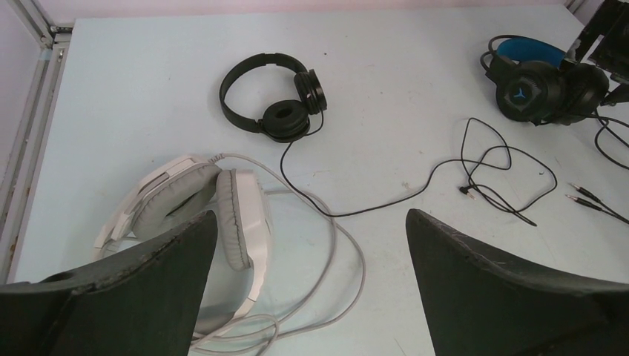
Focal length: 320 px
With 7 inches more along my pointing direction, would I still be short of the white over-ear headset located at <171, 196>?
Answer:
no
Do we move right or left to line up with the white over-ear headset located at <171, 196>?
Answer:
left
Need to know: does aligning with the ear cup located at <230, 222> require a leftward move of the jaws?
Answer:
yes
How far does the TCP still need to travel forward to reach the level of the ear cup located at <230, 222>? Report lengths in inches.
Answer:
3.5
